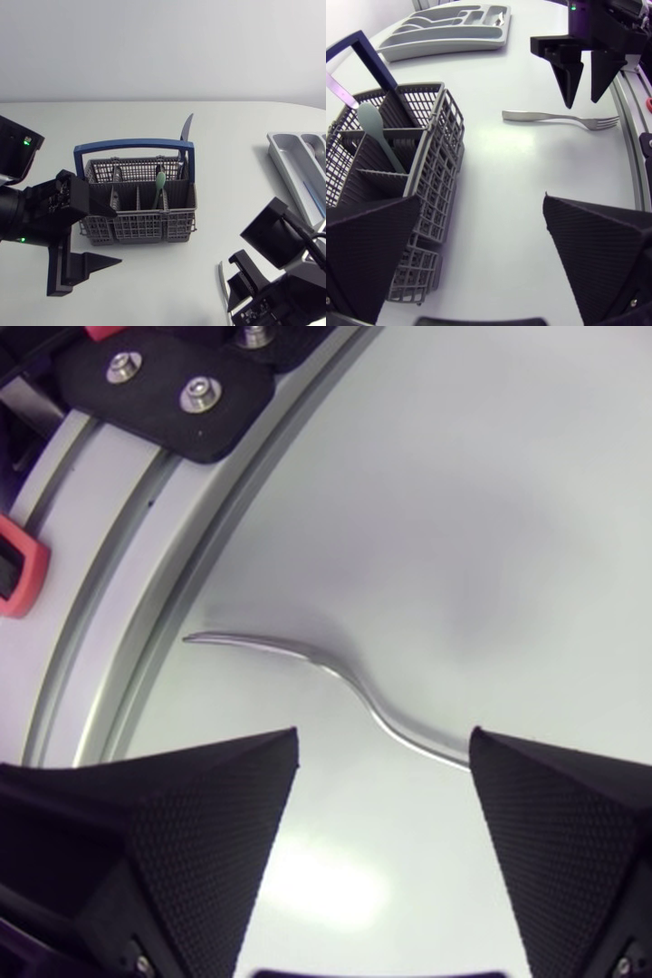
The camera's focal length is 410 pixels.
Which is the far one, the point at (258, 560) or the point at (48, 741)?
A. the point at (258, 560) B. the point at (48, 741)
Answer: A.
Looking at this photo, what's the depth of the point at (365, 864)?
A. 74.3 centimetres B. 33.8 centimetres C. 15.4 centimetres D. 163.4 centimetres
Answer: C.
What's the depth of the fork @ (347, 674) in this frame?
A. 31.2 centimetres B. 15.4 centimetres
Answer: B.
